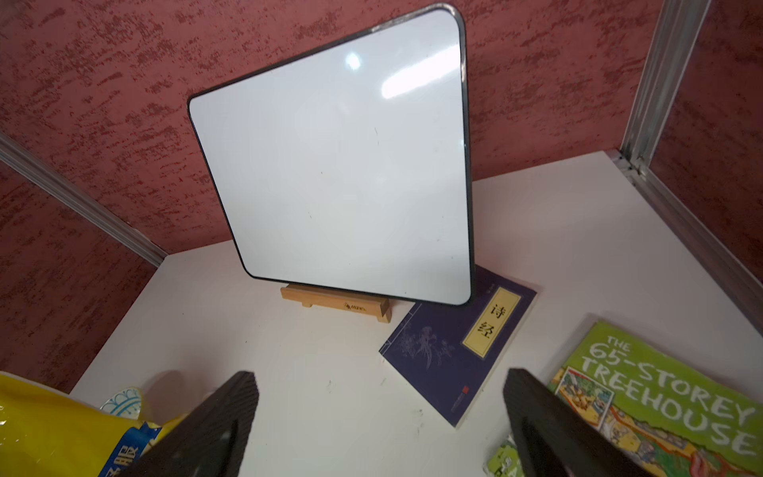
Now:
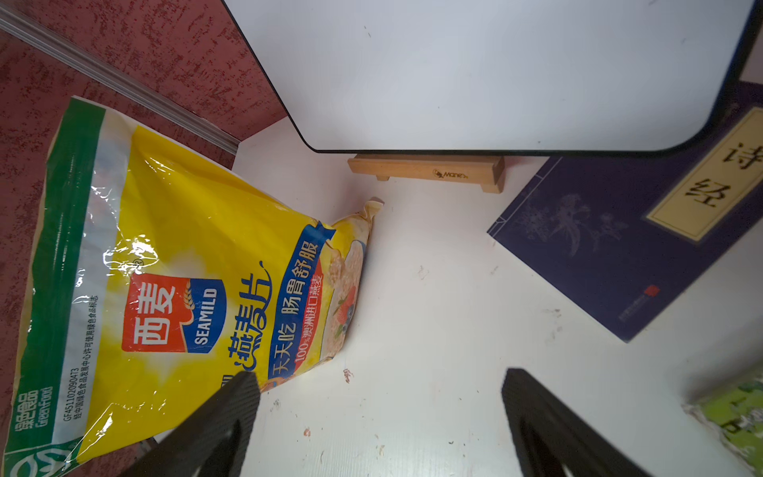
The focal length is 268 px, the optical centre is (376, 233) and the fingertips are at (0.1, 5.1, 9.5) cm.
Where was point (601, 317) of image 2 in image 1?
[442, 411]
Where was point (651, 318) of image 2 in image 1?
[465, 409]
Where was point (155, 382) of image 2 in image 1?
out of view
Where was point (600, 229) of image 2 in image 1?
[441, 350]
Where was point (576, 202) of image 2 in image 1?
[430, 332]
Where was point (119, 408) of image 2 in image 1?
out of view
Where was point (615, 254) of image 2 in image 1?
[449, 366]
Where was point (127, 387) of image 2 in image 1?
out of view
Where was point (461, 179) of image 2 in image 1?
[363, 311]
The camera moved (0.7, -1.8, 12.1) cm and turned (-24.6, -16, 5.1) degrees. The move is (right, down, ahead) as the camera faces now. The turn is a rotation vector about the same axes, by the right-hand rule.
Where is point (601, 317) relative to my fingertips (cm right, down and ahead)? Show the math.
Match in image 1: (442, 411)
Lens distortion: small
Corrected for the turn = (442, 411) rotated by (24.6, 16, -5.1) degrees = (522, 276)
Parallax in x = 522 - 601 = -79 px
Pixels from centre = 522 - 376 = 146 px
Depth = (focal length * move right - pixels from centre * move ahead) / parallax = (268 * 0.7 - 146 * 12.1) / (-79) = (187.6 - 1766.6) / (-79) = -1579 / (-79) = 20.0 cm
Right of the camera: about 16.8 cm
Down from the camera: about 5.9 cm
From the fingertips = (right, down, depth) - fingertips = (16.8, 5.9, 20.0) - (0.1, 5.1, 9.5) = (16.7, 0.8, 10.5) cm
Is that point where the fingertips would close? no
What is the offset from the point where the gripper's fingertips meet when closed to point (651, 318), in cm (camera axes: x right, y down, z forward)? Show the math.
Match in image 1: (465, 409)
Lens distortion: small
Corrected for the turn = (465, 409) rotated by (24.6, 16, -5.1) degrees = (547, 275)
Parallax in x = 547 - 651 = -104 px
Pixels from centre = 547 - 376 = 171 px
Depth = (focal length * move right - pixels from centre * move ahead) / parallax = (268 * 0.7 - 171 * 12.1) / (-104) = (187.6 - 2069.1) / (-104) = -1881.5 / (-104) = 18.1 cm
Right of the camera: about 18.6 cm
Down from the camera: about 5.4 cm
From the fingertips = (right, down, depth) - fingertips = (18.6, 5.4, 18.1) - (0.1, 5.1, 9.5) = (18.5, 0.3, 8.6) cm
Is that point where the fingertips would close? no
